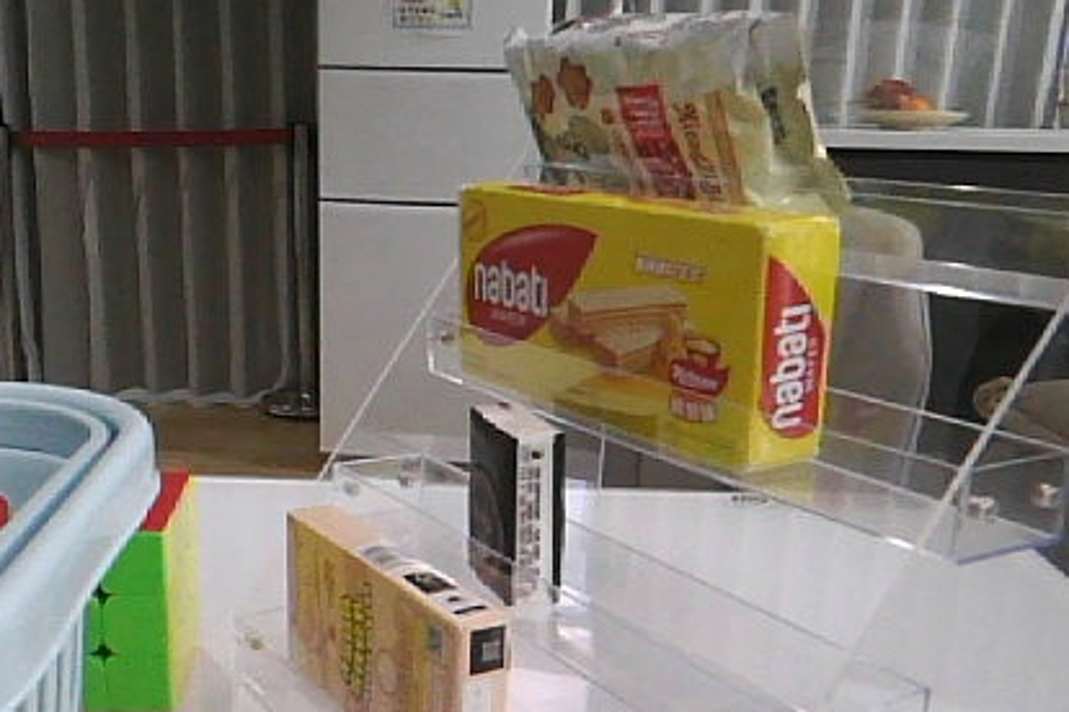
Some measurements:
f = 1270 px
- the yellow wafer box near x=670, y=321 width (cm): 9.2
